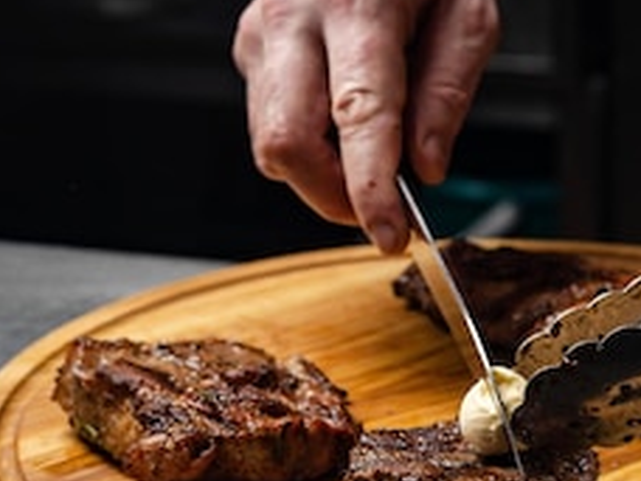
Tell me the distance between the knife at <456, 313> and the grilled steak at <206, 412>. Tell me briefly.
Roughly 0.14 metres in a straight line.
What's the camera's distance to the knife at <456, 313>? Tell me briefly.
It's about 1.35 metres away.
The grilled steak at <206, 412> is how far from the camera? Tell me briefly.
1.24 metres from the camera.
